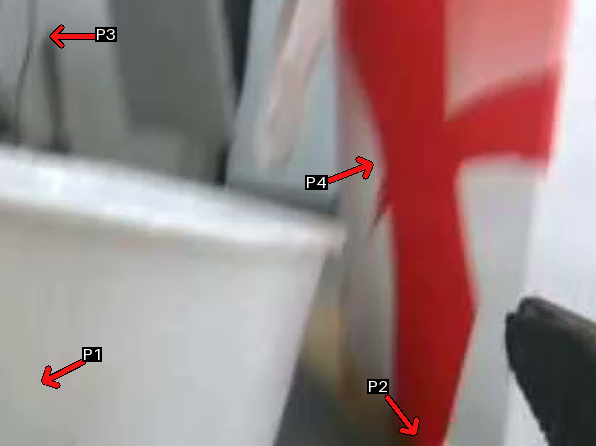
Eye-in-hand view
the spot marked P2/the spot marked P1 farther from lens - the spot marked P2
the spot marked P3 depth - 111in
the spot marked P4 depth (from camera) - 16in
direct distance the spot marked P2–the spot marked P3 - 108in
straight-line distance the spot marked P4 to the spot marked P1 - 9in
